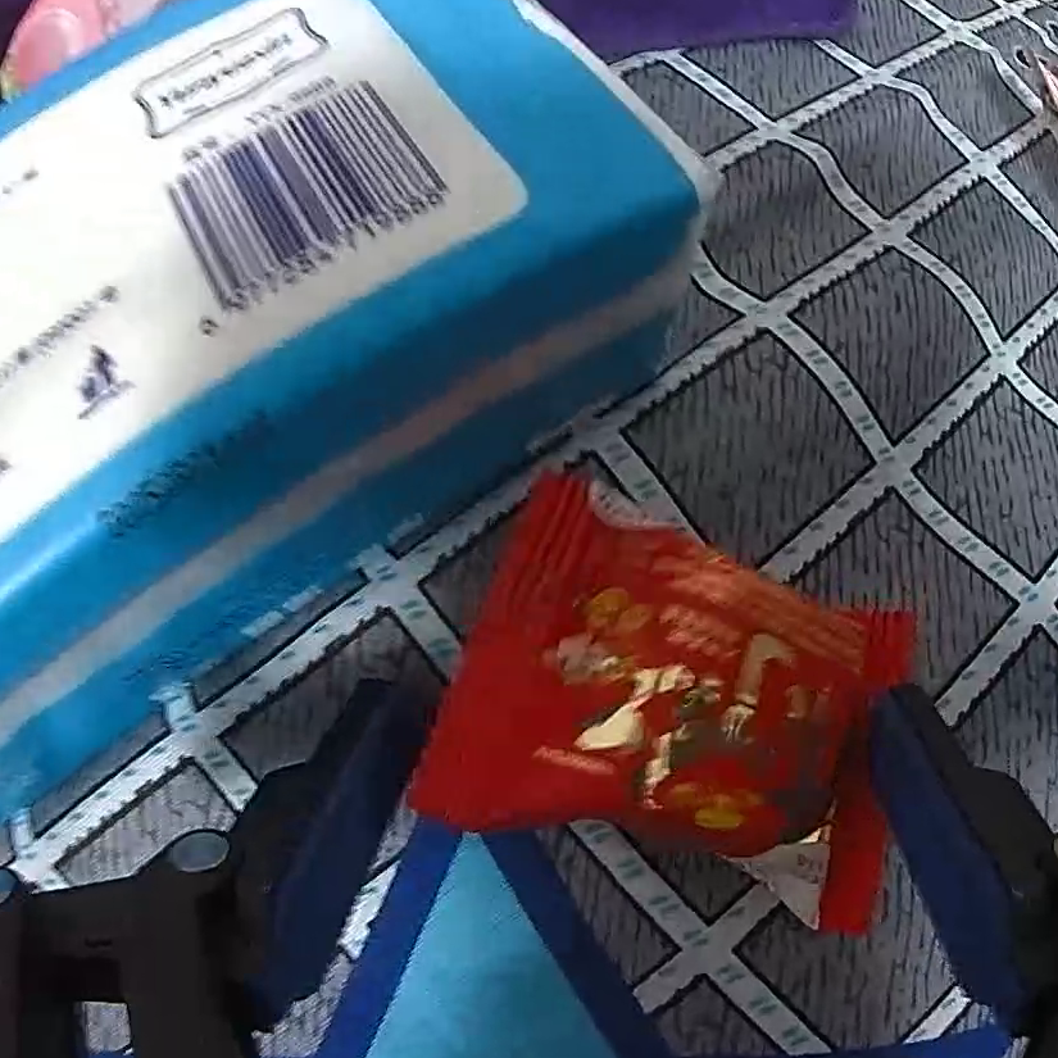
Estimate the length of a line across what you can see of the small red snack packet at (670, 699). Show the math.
Physical size ~ 5.9 cm
Edges: (469, 635), (863, 762)
Size in pixels = sqrt((863 - 469)**2 + (762 - 635)**2) = 414 px
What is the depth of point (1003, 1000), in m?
0.060
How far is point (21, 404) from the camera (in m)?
0.069
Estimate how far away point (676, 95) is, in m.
0.172
